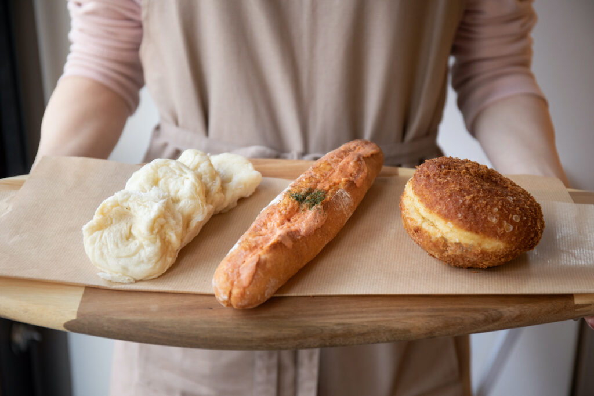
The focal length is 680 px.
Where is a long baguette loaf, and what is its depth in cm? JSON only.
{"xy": [297, 225], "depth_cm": 46.5}
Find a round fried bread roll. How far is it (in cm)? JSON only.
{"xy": [468, 214], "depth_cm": 45.4}
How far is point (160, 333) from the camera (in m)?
0.407
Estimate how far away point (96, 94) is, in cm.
60.4
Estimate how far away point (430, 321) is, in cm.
41.6
